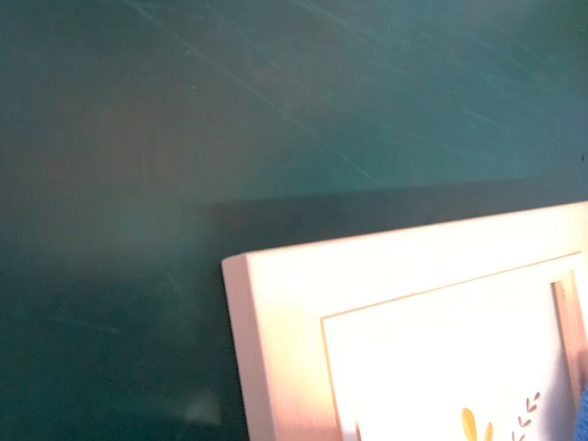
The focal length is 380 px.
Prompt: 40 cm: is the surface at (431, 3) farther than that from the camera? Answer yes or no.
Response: no

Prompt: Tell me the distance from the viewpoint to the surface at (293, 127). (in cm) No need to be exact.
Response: Its depth is about 11 cm.

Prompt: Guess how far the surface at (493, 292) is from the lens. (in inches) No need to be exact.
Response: I'd estimate 5 in.

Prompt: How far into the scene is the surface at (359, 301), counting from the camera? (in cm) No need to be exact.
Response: Estimated at 9 cm.

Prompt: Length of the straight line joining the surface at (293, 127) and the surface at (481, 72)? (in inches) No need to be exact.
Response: Looks like 3 in.

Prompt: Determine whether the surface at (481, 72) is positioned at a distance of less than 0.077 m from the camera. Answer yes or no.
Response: no

